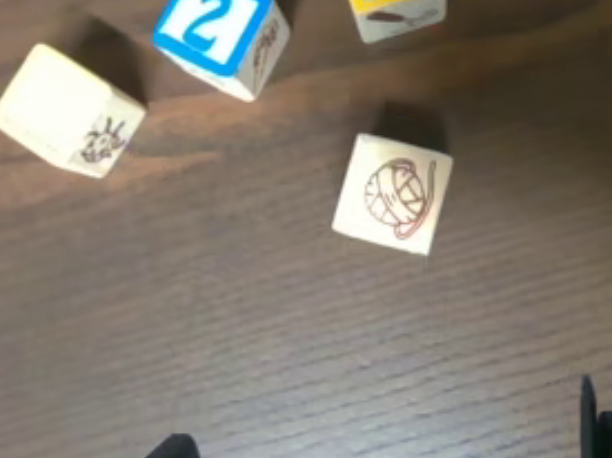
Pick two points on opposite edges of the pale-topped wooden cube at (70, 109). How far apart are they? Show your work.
Actual size ≈ 3.0 cm
Edge pixels: (40, 157), (92, 76)
Size in the image = √((92 - 40)² + (157 - 76)²) = 96 px
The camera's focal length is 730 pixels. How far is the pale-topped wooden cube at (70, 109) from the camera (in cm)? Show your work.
Distance from the camera = focal length × actual size / size in the image = 730 × 3.0 / 96 = 22.8 cm
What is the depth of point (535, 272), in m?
0.24
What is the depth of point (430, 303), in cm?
24.4
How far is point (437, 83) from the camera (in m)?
0.25
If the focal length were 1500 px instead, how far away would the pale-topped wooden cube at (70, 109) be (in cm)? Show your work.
Distance from the camera = focal length × actual size / size in the image = 1500 × 3.0 / 96 = 46.9 cm
